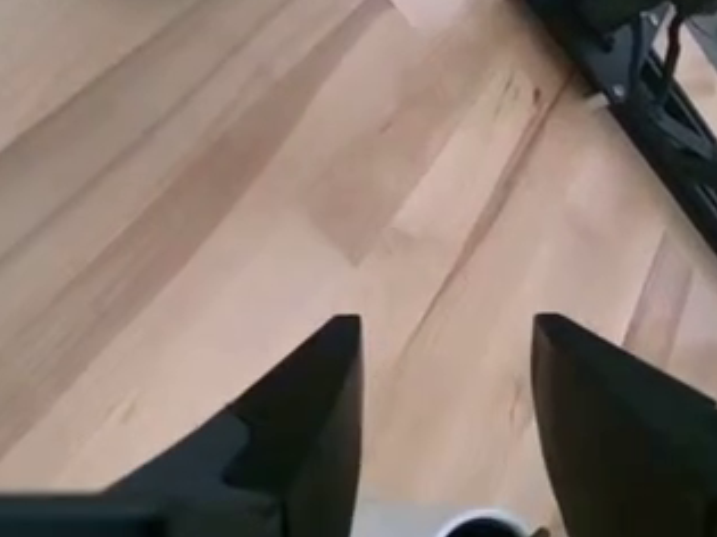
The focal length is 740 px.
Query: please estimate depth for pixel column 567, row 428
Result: 9.1 cm
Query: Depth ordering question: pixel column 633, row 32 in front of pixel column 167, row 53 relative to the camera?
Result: No
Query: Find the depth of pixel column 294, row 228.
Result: 35.6 cm
